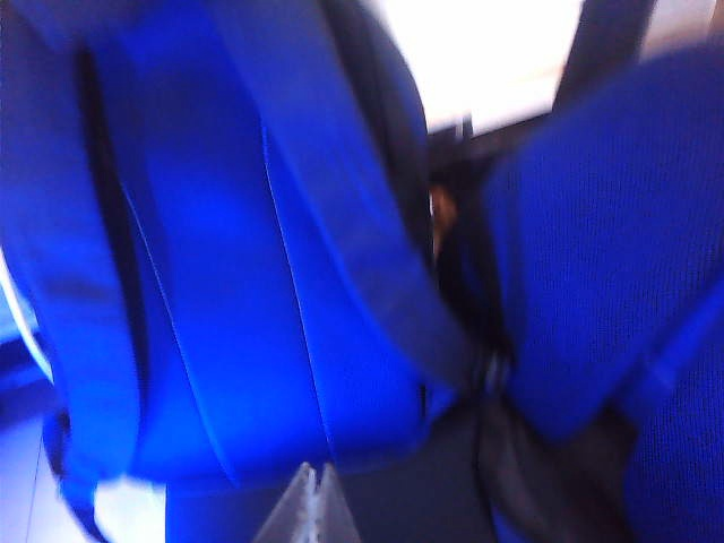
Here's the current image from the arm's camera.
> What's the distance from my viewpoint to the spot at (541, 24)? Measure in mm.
568
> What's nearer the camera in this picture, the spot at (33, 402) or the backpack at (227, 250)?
backpack at (227, 250)
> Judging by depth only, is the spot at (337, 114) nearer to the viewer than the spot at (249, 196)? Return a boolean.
true
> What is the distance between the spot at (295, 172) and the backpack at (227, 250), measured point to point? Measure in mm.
92
